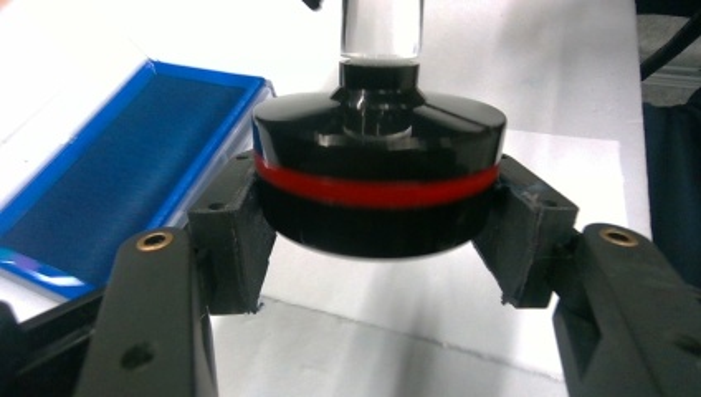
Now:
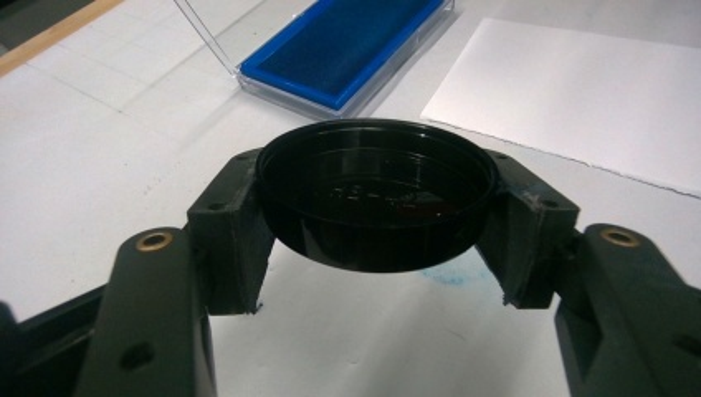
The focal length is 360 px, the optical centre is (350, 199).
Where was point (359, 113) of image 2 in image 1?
hidden
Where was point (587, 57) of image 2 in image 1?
hidden
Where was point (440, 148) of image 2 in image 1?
moved
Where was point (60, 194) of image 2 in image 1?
out of view
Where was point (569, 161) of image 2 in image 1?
[420, 340]
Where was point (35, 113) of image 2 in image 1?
out of view
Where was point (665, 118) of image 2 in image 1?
hidden
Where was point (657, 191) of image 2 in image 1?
[527, 377]
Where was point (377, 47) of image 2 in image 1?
[169, 184]
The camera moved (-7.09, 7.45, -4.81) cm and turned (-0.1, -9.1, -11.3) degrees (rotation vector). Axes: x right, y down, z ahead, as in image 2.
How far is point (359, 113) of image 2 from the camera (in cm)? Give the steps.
In image 1: hidden, so can't triangulate
Depth by eye ≈ 21.0 cm
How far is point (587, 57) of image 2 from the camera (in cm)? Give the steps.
In image 1: hidden, so can't triangulate
Depth by eye ≈ 20.9 cm
